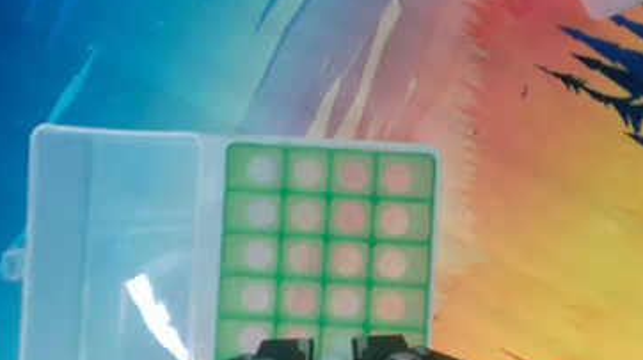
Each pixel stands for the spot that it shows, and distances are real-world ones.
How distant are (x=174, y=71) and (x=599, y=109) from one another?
23.7 cm

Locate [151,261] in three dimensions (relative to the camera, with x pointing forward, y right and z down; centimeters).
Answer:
(45.8, -9.6, 4.6)

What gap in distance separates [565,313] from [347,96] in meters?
0.170

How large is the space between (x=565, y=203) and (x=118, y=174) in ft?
0.824

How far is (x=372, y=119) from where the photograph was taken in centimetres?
44.7

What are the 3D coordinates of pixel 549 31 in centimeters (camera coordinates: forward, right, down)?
(43.6, 12.6, -8.2)

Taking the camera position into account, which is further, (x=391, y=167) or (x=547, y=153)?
(x=547, y=153)

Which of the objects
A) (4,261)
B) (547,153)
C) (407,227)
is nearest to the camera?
(407,227)

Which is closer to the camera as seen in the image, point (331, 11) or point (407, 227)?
point (407, 227)

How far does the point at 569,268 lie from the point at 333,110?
0.157 meters

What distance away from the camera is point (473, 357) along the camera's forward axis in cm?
44.9

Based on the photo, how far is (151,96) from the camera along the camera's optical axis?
45.6cm

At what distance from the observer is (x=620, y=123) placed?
1.431ft

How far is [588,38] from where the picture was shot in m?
0.435

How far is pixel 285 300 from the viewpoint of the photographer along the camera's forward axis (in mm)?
319

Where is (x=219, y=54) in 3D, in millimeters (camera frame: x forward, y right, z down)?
(451, -58, -71)

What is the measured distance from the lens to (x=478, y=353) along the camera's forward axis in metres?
0.449

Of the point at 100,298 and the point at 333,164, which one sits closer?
the point at 333,164

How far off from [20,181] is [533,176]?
29.0 centimetres

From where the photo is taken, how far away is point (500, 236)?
44.4 centimetres

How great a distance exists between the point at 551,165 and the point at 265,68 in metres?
0.168

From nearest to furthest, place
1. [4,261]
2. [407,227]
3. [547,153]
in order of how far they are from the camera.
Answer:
[407,227] → [547,153] → [4,261]

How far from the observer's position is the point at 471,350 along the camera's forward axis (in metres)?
0.449
